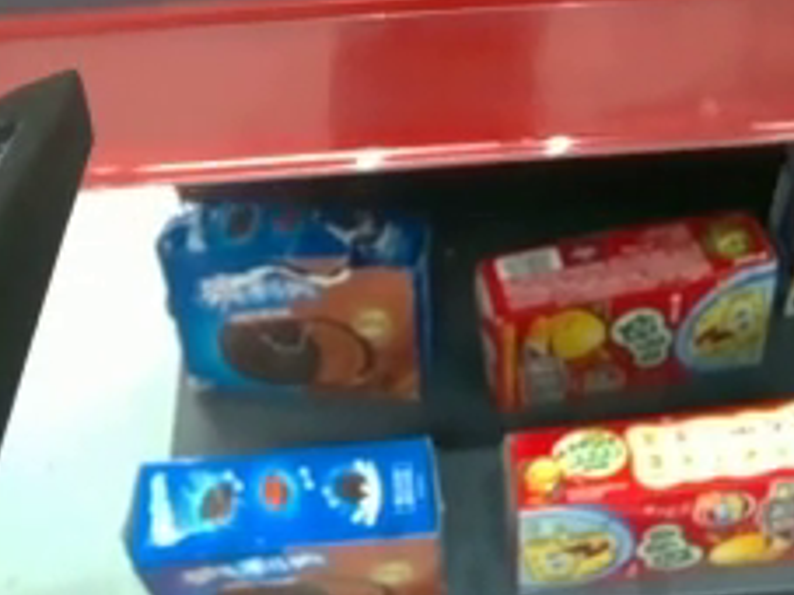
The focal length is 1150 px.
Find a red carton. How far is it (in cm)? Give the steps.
Location: (631, 309)
Edges: (485, 332), (771, 288)
Apparent size = sqrt((771 - 485)^2 + (332 - 288)^2) = 289 px
True size ≈ 14.3 cm
Distance from the camera = focal length * true size / apparent size = 1150 * 14.3 / 289 = 56.9 cm
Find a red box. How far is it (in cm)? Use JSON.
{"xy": [701, 488], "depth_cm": 48.4}
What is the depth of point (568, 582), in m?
0.526
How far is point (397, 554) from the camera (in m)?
0.485
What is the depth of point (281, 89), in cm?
24.3
